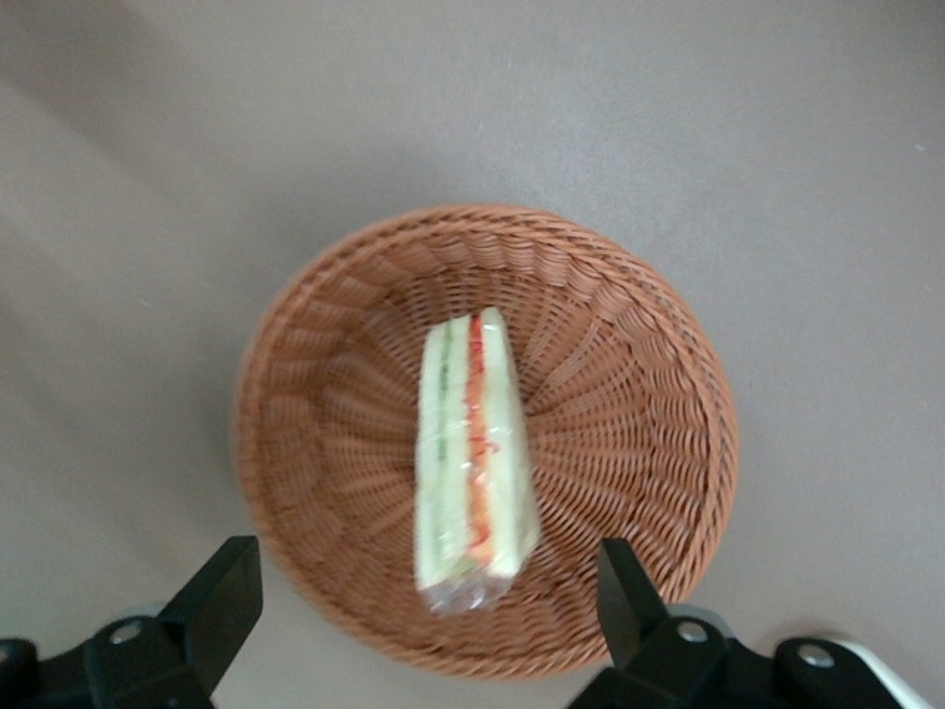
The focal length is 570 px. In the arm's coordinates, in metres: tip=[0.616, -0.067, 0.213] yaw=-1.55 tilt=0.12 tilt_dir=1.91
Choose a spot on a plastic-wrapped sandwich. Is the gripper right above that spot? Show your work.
Plastic-wrapped sandwich: at (473, 457)
Going straight down, the gripper lands at: (481, 412)
Error right in the image ≈ -0.003 m
Error up in the image ≈ -0.020 m
Image right, in the arm's axes = (cos(yaw), sin(yaw)) = (cos(-1.55), sin(-1.55)) = (0.021, -1.000)
Image up, in the arm's axes = (-sin(yaw), cos(yaw)) = (1.000, 0.021)
Move = error right × image right + error up × image up = -0.003 × (0.021, -1.000) + (-0.020) × (1.000, 0.021) = (-0.020, 0.003) m
New position = tip + move = (0.616, -0.067) + (-0.020, 0.003) = (0.596, -0.064) m
Distance to move = √((-0.020)² + 0.003²) = 0.02022 m
Lined up (within 0.02 m)? 0.02022 ≥ 0.02, so no
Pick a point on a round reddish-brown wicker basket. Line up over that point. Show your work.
Round reddish-brown wicker basket: at (635, 383)
Going straight down, the gripper lands at: (481, 412)
Error right in the image ≈ 0.087 m
Error up in the image ≈ 0.000 m
Image right, in the arm's axes = (cos(yaw), sin(yaw)) = (cos(-1.55), sin(-1.55)) = (0.021, -1.000)
Image up, in the arm's axes = (-sin(yaw), cos(yaw)) = (1.000, 0.021)
Move = error right × image right + error up × image up = 0.087 × (0.021, -1.000) + 0.000 × (1.000, 0.021) = (0.002, -0.087) m
New position = tip + move = (0.616, -0.067) + (0.002, -0.087) = (0.618, -0.154) m
Distance to move = √(0.002² + (-0.087)²) = 0.087 m
Lined up before moving (within 0.02 m)? 0.087 ≥ 0.02, so no
